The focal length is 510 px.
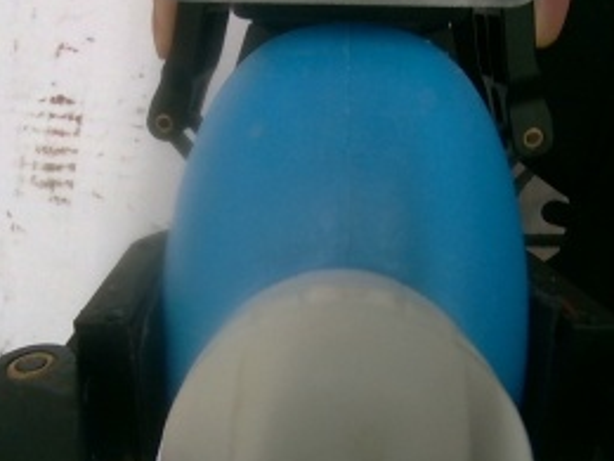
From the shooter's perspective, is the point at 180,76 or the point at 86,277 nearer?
the point at 180,76

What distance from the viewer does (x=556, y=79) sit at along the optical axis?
1.407 feet

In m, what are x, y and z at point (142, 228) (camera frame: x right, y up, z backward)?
(-0.110, 0.002, -0.336)

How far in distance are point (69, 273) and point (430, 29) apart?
0.304 meters

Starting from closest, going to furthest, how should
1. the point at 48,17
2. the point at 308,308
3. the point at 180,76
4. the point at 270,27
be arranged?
the point at 308,308 < the point at 270,27 < the point at 180,76 < the point at 48,17

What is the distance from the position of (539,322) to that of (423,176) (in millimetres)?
31

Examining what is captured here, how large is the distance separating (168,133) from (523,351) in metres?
0.106

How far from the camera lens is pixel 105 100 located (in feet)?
1.080

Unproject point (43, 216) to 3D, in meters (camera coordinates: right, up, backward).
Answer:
(-0.179, 0.010, -0.335)

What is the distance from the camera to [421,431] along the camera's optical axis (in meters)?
0.053

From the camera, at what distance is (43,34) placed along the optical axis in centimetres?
32.6

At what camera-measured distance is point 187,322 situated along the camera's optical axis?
0.071 m

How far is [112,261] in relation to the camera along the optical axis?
13.29 inches

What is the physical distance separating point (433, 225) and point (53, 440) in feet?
0.169

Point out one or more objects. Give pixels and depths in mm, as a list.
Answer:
- white cap (341,410): 53 mm

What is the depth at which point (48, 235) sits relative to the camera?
33.7 cm

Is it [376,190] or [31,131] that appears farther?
[31,131]

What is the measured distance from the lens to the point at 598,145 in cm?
43.8
